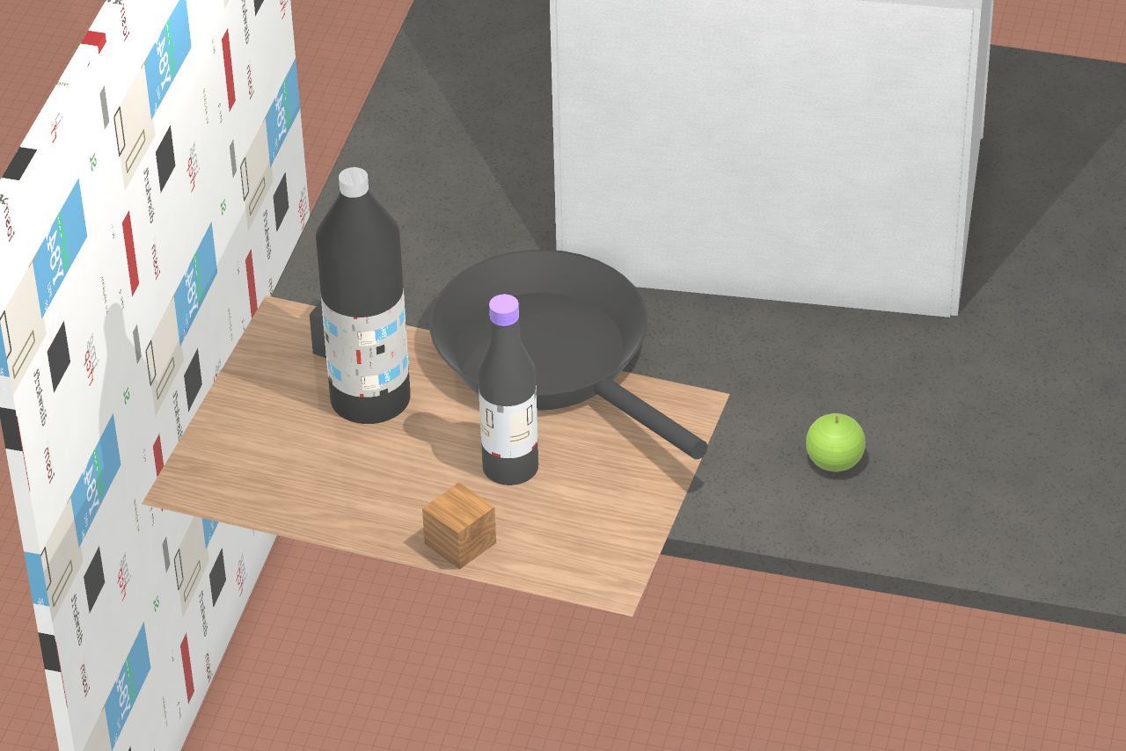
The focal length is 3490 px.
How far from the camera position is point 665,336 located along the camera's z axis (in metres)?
3.879

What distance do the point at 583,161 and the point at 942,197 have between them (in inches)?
15.49

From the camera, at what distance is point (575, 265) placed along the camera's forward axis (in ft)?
12.848

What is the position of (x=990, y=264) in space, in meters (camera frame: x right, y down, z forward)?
(0.484, -0.126, 3.958)

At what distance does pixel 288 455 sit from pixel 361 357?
0.136 m

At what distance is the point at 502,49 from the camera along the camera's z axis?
4.268 meters

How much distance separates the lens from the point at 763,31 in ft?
12.035

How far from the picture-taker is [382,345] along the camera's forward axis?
3712 mm

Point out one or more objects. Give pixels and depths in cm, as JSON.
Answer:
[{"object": "pan", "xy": [559, 331], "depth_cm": 388.2}]

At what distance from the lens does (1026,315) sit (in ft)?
12.773

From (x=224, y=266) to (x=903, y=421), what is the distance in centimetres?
104.0

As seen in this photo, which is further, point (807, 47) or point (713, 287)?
point (713, 287)

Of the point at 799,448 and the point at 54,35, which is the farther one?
the point at 54,35

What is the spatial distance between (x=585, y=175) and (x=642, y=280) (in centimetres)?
15.8

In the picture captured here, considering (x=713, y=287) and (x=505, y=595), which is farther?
(x=505, y=595)

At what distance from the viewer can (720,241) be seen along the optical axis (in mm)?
3874

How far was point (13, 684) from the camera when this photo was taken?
465.3cm

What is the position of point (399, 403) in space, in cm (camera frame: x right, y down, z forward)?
(-17.7, 3.0, 378.5)
